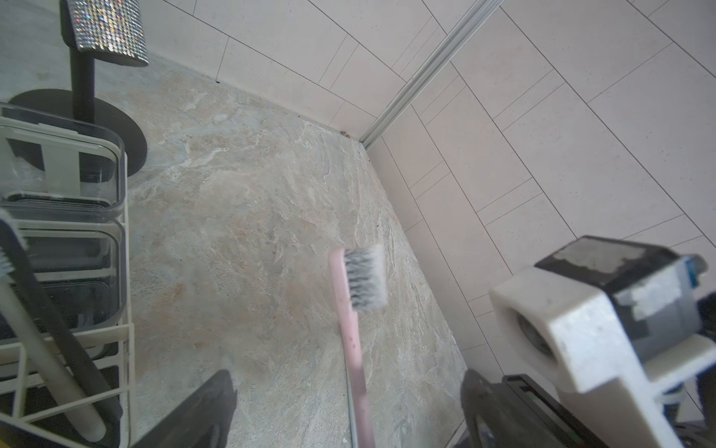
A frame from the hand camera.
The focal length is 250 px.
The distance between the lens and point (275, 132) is 52.1 cm.
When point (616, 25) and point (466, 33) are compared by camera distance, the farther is point (466, 33).
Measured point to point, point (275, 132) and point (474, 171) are 46.8 cm apart.
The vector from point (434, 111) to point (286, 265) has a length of 55.8 cm.
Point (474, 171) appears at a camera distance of 60.3 cm.
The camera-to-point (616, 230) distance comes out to 44.7 cm.
